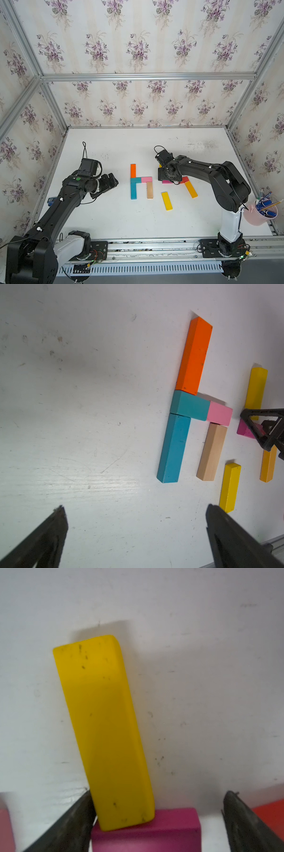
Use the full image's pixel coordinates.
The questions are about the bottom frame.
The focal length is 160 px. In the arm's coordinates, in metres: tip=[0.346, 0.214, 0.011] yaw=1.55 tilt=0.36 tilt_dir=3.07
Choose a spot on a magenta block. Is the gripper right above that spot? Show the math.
Magenta block: at (146, 829)
Where the gripper would land: (162, 796)
Gap right in the picture: about -0.009 m
Gap up in the picture: about -0.009 m
Picture right, in the arm's axes = (cos(yaw), sin(yaw)) = (cos(1.55), sin(1.55)) = (0.021, 1.000)
Picture up, in the arm's axes = (-sin(yaw), cos(yaw)) = (-1.000, 0.021)
Move = gap right * picture right + gap up * picture up = -0.009 * (0.021, 1.000) + (-0.009) * (-1.000, 0.021) = (0.009, -0.009) m
Goal = tip + move = (0.346, 0.214) + (0.009, -0.009) = (0.355, 0.205) m
Distance to move = sqrt(0.009^2 + (-0.009)^2) = 0.013 m
Lined up (within 0.02 m)? 0.013 < 0.02, so yes
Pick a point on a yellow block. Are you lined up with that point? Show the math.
Yellow block: at (102, 727)
Where the gripper would land: (162, 796)
Gap right in the picture: about -0.031 m
Gap up in the picture: about 0.043 m
Picture right, in the arm's axes = (cos(yaw), sin(yaw)) = (cos(1.55), sin(1.55)) = (0.021, 1.000)
Picture up, in the arm's axes = (-sin(yaw), cos(yaw)) = (-1.000, 0.021)
Move = gap right * picture right + gap up * picture up = -0.031 * (0.021, 1.000) + 0.043 * (-1.000, 0.021) = (-0.044, -0.030) m
Goal = tip + move = (0.346, 0.214) + (-0.044, -0.030) = (0.302, 0.184) m
Distance to move = sqrt((-0.044)^2 + (-0.030)^2) = 0.053 m
Lined up (within 0.02 m)? 0.053 >= 0.02, so no
